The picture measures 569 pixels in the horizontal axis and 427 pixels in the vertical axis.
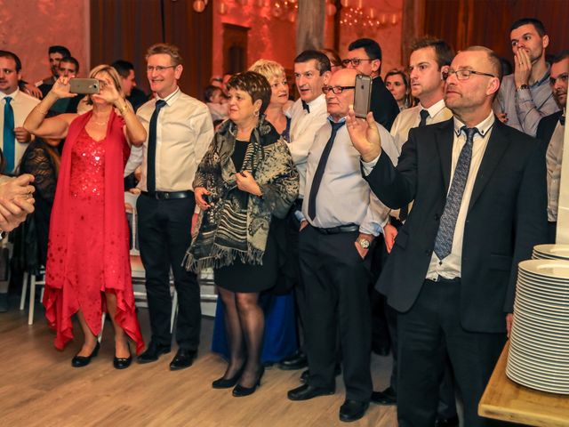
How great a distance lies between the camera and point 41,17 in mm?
8125

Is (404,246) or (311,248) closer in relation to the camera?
(404,246)

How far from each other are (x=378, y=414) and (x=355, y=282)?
660 millimetres

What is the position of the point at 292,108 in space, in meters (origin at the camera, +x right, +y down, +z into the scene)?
(0.05, -0.65, 4.48)

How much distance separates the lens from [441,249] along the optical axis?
8.40ft

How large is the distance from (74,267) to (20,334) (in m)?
0.88

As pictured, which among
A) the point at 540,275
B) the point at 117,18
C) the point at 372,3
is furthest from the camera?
the point at 372,3

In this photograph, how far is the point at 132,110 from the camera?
3.99 metres

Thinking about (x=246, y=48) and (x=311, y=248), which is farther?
(x=246, y=48)

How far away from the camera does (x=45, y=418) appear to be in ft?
11.3

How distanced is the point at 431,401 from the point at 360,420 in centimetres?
76

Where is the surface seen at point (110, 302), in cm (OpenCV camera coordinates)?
(-100, 51, 418)

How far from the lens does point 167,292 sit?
4.29 m

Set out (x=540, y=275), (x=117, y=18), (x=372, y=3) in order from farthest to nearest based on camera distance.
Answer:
(x=372, y=3) > (x=117, y=18) > (x=540, y=275)

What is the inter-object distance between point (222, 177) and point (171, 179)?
0.54m

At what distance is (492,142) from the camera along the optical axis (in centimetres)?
250

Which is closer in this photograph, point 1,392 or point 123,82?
point 1,392

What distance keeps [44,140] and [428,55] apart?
2.60 m

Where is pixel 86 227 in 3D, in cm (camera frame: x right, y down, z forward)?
(-110, 8, 405)

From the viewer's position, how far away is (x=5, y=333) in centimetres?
469

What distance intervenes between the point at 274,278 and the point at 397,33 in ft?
32.1

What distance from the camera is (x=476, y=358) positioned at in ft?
8.38

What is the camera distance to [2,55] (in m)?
5.15
